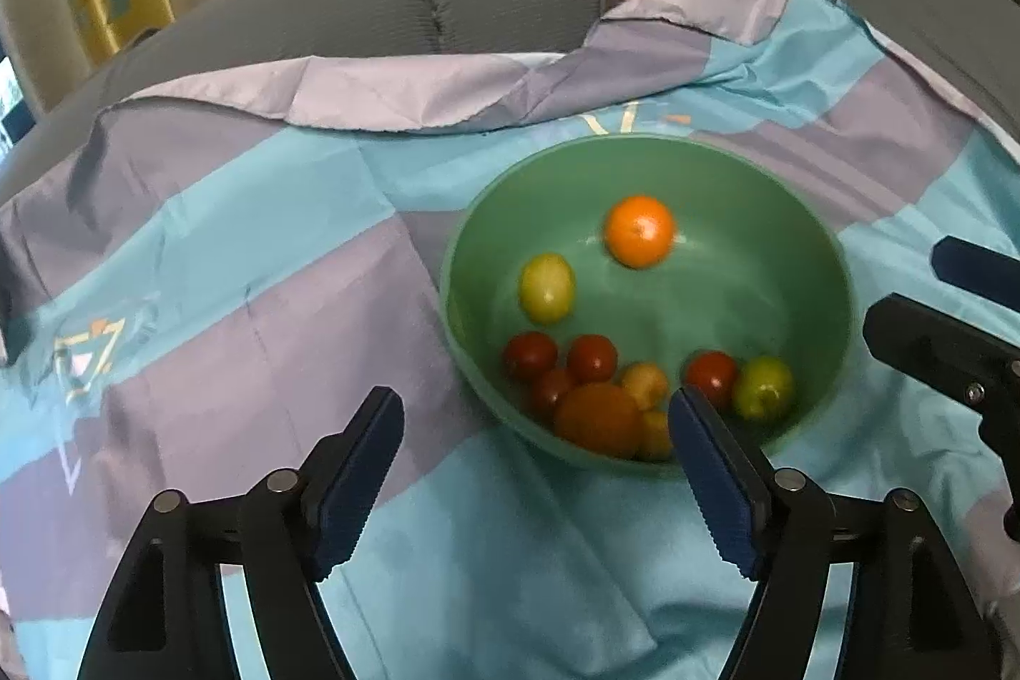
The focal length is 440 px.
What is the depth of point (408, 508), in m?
0.197
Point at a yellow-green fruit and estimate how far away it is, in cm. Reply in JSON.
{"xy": [548, 277], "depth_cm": 25.2}
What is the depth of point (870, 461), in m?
0.181
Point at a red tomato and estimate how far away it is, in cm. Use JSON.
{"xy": [532, 351], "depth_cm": 23.4}
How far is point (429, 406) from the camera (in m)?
0.215
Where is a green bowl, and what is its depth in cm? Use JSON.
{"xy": [754, 277], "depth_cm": 26.1}
